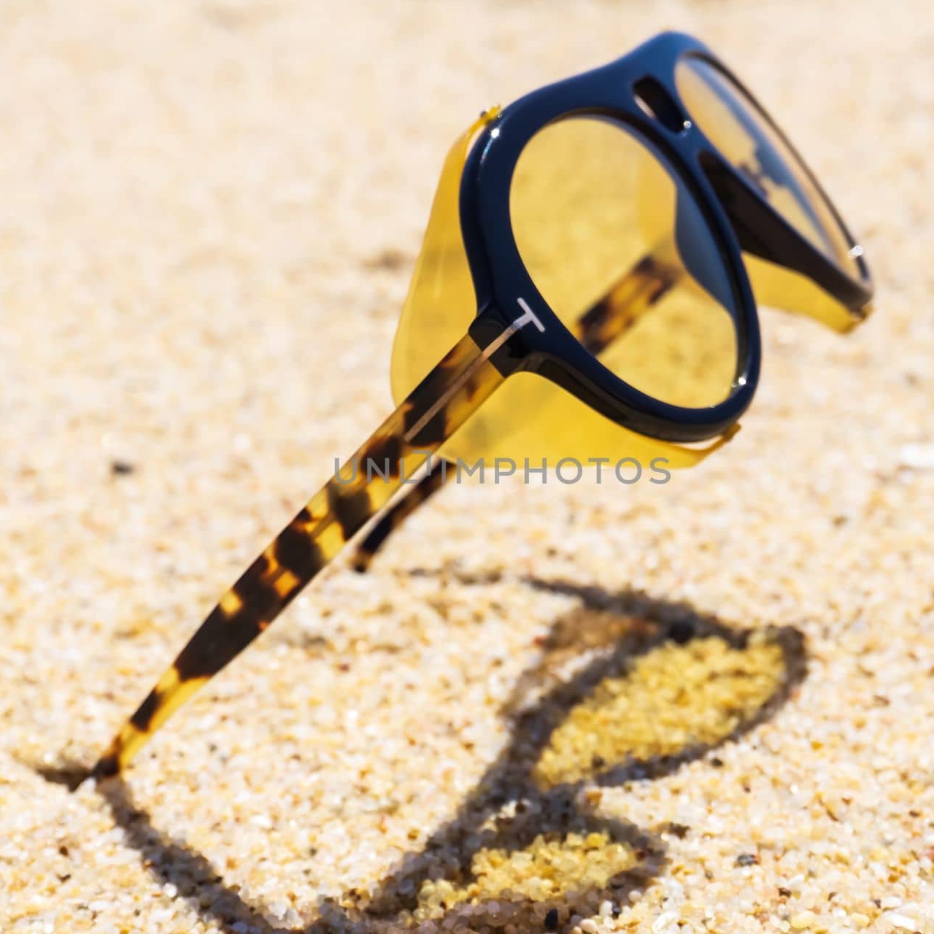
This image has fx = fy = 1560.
The actual distance between the tortoiseshell temple arm at x=317, y=534 and the dark blue sunglasses frame at x=690, y=173 is close to 8.9 centimetres.
The tortoiseshell temple arm at x=317, y=534 lies at roughly 23.1 centimetres from the camera.
